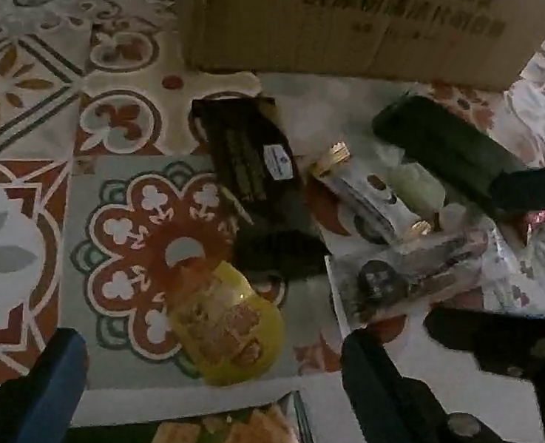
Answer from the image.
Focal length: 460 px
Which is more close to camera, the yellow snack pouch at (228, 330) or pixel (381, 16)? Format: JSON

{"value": "yellow snack pouch at (228, 330)"}

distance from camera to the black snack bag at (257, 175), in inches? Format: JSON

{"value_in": 7.2}

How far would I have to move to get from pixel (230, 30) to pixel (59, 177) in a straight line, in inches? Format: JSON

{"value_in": 4.2}

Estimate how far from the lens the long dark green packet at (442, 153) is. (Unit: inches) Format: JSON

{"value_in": 8.5}

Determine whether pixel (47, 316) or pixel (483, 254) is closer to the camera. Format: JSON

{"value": "pixel (47, 316)"}

